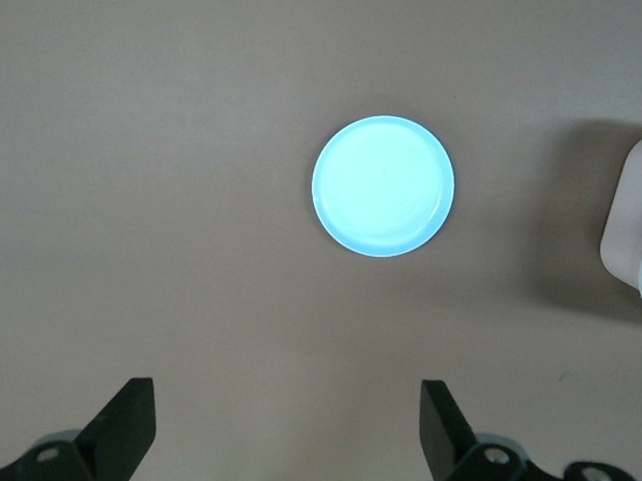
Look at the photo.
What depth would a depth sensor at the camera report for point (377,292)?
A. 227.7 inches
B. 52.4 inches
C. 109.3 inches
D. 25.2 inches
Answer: D
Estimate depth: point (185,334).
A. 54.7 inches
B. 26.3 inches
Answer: B
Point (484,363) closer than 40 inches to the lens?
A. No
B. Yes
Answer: B
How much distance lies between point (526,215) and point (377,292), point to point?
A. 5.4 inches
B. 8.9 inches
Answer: B
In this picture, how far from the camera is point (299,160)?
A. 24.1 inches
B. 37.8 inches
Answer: A
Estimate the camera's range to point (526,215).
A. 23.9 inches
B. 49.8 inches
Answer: A
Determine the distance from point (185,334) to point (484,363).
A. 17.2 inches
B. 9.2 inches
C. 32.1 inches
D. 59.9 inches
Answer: A
